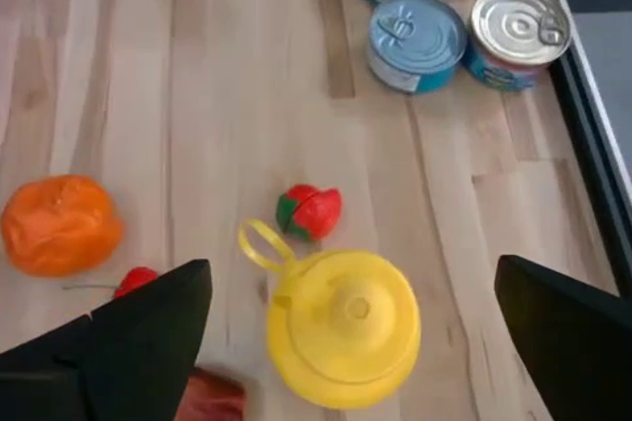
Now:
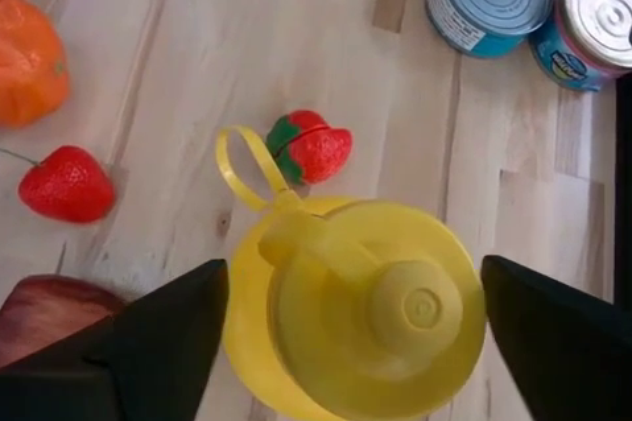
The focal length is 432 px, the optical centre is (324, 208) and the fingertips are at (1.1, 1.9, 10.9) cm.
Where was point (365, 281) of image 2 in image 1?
[328, 303]
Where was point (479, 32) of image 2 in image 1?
[415, 76]
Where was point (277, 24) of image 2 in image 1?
[258, 123]
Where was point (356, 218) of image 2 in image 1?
[320, 269]
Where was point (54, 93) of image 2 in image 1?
[115, 233]
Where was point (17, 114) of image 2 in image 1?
[94, 257]
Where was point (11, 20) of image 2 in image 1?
[75, 194]
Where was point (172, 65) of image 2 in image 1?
[190, 182]
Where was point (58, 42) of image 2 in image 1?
[108, 196]
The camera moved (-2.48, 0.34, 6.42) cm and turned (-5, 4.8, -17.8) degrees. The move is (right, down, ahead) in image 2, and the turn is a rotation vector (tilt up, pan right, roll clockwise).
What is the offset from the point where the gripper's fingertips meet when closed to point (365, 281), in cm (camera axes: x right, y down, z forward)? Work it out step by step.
Match in image 1: (328, 303)
Lens distortion: small
Without the rotation = (328, 303) rotated by (5, -4.8, 17.8) degrees = (269, 256)
Parallax in x = 269 − 365 = -96 px
Pixels from centre = 269 − 324 = -55 px
Depth = (focal length × move right − pixels from centre × move ahead) ÷ parallax = (432 × (-2.48) − (-55) × 6.42) ÷ (-96) = (-1071.36 − (-353.1)) ÷ (-96) = -718.26 ÷ (-96) = 7.5 cm
Right of the camera = (x − centre x) × depth ÷ focal length = (365 − 324) × 7.5 ÷ 432 = 0.7 cm
Down from the camera = (y − centre y) × depth ÷ focal length = (281 − 208) × 7.5 ÷ 432 = 1.3 cm
Offset = (right, down, depth) − fingertips = (0.7, 1.3, 7.5) − (1.1, 1.9, 10.9) = (-0.4, -0.6, -3.4) cm
Between the fingers? maybe
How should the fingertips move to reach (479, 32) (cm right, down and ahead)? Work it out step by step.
Match in image 1: (415, 76)
Lens distortion: small
Without the rotation = (415, 76) rotated by (5, -4.8, 17.8) degrees = (422, 66)
Parallax in x = 422 − 479 = -57 px
Pixels from centre = 422 − 324 = 98 px
Depth = (focal length × move right − pixels from centre × move ahead) ÷ parallax = (432 × (-2.48) − 98 × 6.42) ÷ (-57) = (-1071.36 − 629.16) ÷ (-57) = -1700.52 ÷ (-57) = 29.8 cm
Right of the camera ≈ 10.8 cm
Down from the camera ≈ -12.3 cm
Offset = (right, down, depth) − fingertips = (10.8, -12.3, 29.8) − (1.1, 1.9, 10.9) = (9.7, -14.2, 18.9) cm
Between the fingers? no
